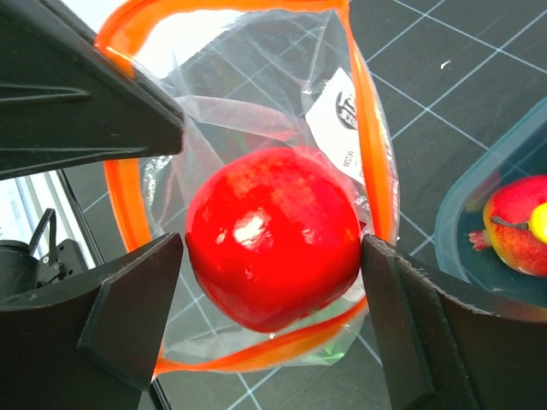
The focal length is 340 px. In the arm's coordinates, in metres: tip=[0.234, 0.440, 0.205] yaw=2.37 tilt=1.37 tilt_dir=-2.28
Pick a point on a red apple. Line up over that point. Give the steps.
Red apple: at (272, 235)
Where the gripper would land: (268, 244)
Error right in the image ≈ 0.011 m
Error up in the image ≈ -0.009 m, after correcting for the viewing angle (in raw pixels, the point is above the landing spot)
Image right, in the arm's axes = (cos(yaw), sin(yaw)) = (cos(2.37), sin(2.37)) = (-0.717, 0.697)
Image up, in the arm's axes = (-sin(yaw), cos(yaw)) = (-0.697, -0.717)
Move = error right · image right + error up · image up = 0.011 · (-0.717, 0.697) + (-0.009) · (-0.697, -0.717) = (-0.002, 0.014) m
New position = tip + move = (0.234, 0.440) + (-0.002, 0.014) = (0.232, 0.454) m
Length of the move = √((-0.002)² + 0.014²) = 0.014 m
Lined up to begin with (within 0.02 m)? 0.014 < 0.02, so yes
